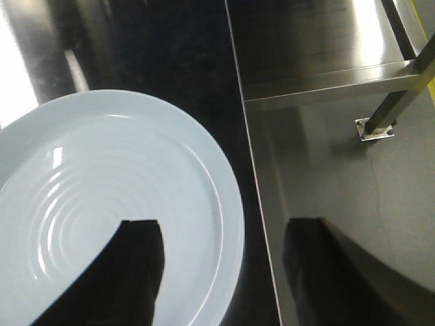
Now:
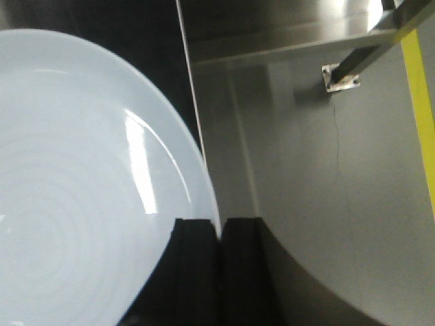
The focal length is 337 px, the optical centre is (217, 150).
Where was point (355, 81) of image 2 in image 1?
[388, 132]
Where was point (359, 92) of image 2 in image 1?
[395, 142]
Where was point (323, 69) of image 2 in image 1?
[357, 121]
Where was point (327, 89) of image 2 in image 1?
[362, 139]
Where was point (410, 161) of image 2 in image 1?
out of view
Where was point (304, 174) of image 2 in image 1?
[343, 223]
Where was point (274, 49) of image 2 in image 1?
[307, 90]
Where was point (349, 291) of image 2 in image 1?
out of view
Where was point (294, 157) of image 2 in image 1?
[332, 205]
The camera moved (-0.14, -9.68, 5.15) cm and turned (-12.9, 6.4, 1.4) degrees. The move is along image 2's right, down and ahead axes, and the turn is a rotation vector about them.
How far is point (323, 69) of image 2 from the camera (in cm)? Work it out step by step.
Same point in image 1: (357, 121)
Lens distortion: small
With the camera's turn undone = (357, 121) rotated by (12.9, -6.4, -1.4) degrees = (318, 41)
Shift in y = 41 - 69 = -28 px
Pixels from centre = 41 - 150 = -109 px
Depth = (focal length * move down - pixels from centre * move ahead) / shift = (337 * (-9.68) - (-109) * 5.15) / (-28) = (-3262.16 - (-561.35)) / (-28) = -2700.81 / (-28) = 96.5 cm
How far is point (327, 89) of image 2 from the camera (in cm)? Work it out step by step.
Same point in image 1: (362, 139)
Lens distortion: small
With the camera's turn undone = (362, 139) rotated by (12.9, -6.4, -1.4) degrees = (322, 60)
Shift in y = 60 - 89 = -29 px
Pixels from centre = 60 - 150 = -90 px
Depth = (focal length * move down - pixels from centre * move ahead) / shift = (337 * (-9.68) - (-90) * 5.15) / (-29) = (-3262.16 - (-463.5)) / (-29) = -2798.66 / (-29) = 96.5 cm
